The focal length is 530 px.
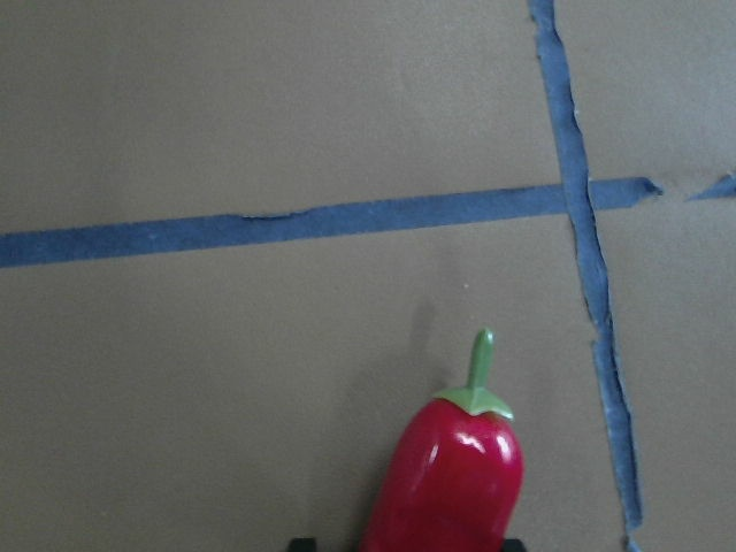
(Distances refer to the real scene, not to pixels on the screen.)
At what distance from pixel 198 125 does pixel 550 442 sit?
0.474ft

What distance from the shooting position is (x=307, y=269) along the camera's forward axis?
162 millimetres

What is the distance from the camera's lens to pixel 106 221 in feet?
0.517

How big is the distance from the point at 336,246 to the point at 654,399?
0.363ft

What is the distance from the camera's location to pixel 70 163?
6.25 inches

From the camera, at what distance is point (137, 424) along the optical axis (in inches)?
5.95

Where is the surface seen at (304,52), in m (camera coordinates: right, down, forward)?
(-0.021, -0.073, 0.172)

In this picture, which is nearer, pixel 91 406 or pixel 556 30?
pixel 91 406

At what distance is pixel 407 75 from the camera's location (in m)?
0.174

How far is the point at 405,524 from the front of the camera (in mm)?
127

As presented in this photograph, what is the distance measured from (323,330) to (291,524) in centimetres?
5.6

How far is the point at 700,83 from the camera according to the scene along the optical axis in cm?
18.6

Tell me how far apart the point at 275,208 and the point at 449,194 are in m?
0.055

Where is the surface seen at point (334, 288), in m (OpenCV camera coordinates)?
(-0.010, 0.003, 0.162)

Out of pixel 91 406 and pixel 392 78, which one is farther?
pixel 392 78

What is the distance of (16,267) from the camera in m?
0.153

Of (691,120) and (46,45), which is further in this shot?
(691,120)

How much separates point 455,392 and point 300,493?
0.180 ft

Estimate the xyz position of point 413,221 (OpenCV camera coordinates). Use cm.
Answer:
(1.4, -1.8, 16.8)

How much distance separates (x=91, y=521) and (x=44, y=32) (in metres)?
0.145

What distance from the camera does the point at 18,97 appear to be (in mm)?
160
